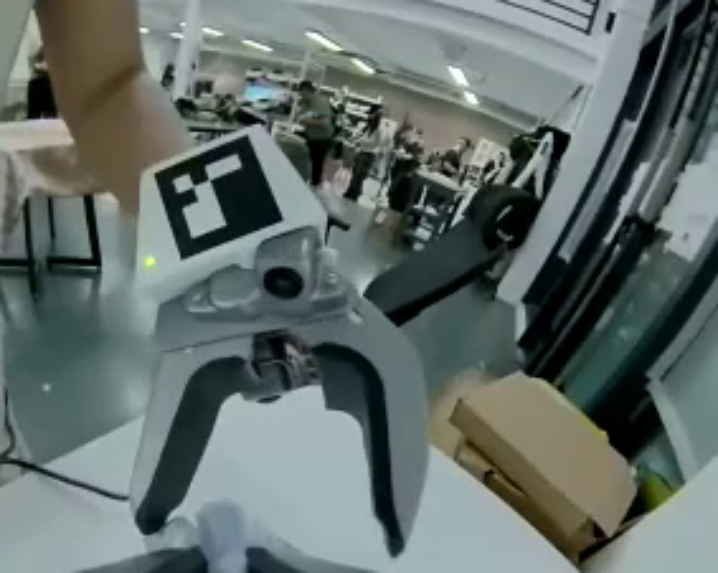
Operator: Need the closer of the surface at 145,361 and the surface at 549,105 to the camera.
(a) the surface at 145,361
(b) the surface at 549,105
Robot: (a)
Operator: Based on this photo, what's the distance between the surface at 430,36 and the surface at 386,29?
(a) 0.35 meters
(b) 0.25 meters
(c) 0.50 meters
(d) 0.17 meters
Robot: (c)
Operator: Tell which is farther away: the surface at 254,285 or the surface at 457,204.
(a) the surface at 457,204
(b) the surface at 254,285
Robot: (a)
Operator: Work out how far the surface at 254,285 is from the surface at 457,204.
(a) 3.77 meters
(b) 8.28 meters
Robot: (a)
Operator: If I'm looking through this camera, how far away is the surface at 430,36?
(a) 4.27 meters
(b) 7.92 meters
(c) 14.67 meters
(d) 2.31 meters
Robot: (a)
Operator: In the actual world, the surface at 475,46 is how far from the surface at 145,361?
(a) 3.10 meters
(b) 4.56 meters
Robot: (b)
